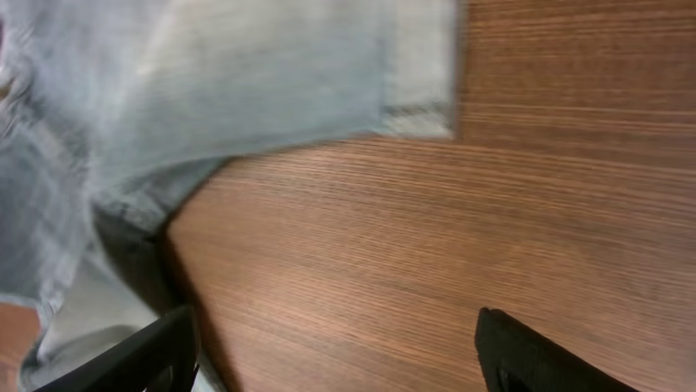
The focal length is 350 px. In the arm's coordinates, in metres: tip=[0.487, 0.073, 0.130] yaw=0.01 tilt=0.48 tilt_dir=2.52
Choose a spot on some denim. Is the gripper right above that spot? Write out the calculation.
Denim: at (158, 87)
Where the gripper would land: (431, 219)
Error right in the picture ≈ -0.224 m
Error up in the picture ≈ 0.091 m
Picture right, in the arm's axes = (cos(yaw), sin(yaw)) = (cos(0.01), sin(0.01)) = (1.000, 0.010)
Picture up, in the arm's axes = (-sin(yaw), cos(yaw)) = (-0.010, 1.000)
Move = error right · picture right + error up · picture up = -0.224 · (1.000, 0.010) + 0.091 · (-0.010, 1.000) = (-0.225, 0.089) m
Target = tip + move = (0.487, 0.073) + (-0.225, 0.089) = (0.262, 0.162) m
Distance to move = √((-0.225)² + 0.089²) = 0.242 m
Lined up (within 0.02 m)? 0.242 ≥ 0.02, so no
